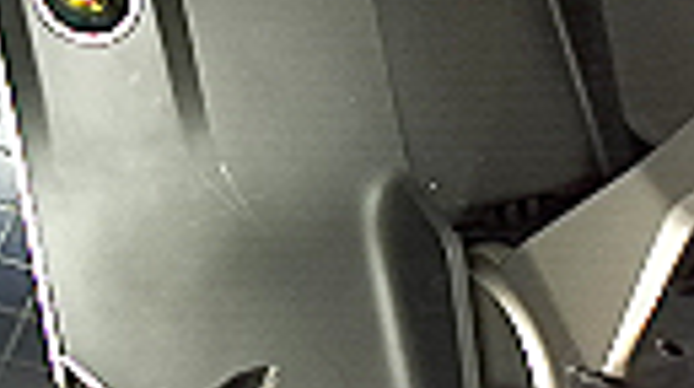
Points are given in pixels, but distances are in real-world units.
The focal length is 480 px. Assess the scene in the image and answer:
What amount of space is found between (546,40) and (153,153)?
1.072 feet

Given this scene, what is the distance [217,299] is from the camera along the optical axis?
28.2cm

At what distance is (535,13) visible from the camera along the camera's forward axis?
410mm

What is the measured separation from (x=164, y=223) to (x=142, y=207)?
15mm

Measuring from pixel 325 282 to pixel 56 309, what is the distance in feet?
0.50

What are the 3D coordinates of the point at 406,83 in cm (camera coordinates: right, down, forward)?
(4.5, -8.5, 37.1)

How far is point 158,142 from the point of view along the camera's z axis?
27.9 cm

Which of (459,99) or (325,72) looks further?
(459,99)

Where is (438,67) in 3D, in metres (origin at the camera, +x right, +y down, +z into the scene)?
(0.071, -0.099, 0.380)

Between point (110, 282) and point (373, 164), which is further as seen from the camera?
point (373, 164)

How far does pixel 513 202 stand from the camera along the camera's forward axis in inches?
15.00

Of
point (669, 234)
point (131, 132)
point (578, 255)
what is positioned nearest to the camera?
point (669, 234)

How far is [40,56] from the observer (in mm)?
258

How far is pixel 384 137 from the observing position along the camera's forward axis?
1.056ft

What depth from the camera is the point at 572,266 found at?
0.23 meters

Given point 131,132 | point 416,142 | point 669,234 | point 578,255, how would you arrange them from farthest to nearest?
point 416,142
point 131,132
point 578,255
point 669,234

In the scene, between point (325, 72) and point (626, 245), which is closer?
point (626, 245)

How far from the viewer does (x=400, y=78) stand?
37.0 cm

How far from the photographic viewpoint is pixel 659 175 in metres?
0.20

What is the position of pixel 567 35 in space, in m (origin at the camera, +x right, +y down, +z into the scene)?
(0.186, -0.134, 0.412)

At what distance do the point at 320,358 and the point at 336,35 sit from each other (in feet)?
0.68

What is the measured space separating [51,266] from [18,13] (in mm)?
137

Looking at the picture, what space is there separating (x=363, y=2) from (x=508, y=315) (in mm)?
218
